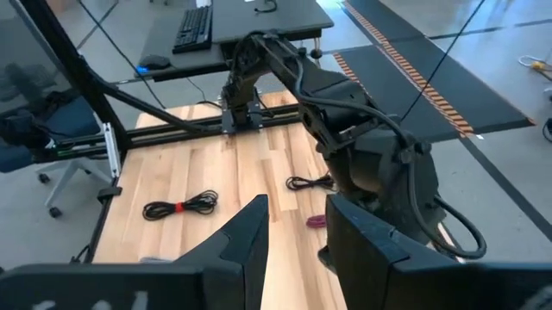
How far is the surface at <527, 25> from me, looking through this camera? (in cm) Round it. 305 centimeters.
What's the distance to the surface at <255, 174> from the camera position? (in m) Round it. 0.75 meters.
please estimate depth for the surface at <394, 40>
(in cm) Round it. 304 centimeters.
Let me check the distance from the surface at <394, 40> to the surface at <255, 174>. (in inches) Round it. 117 inches.
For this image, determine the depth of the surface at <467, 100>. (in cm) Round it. 224 centimeters.
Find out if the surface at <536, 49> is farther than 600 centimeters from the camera No.
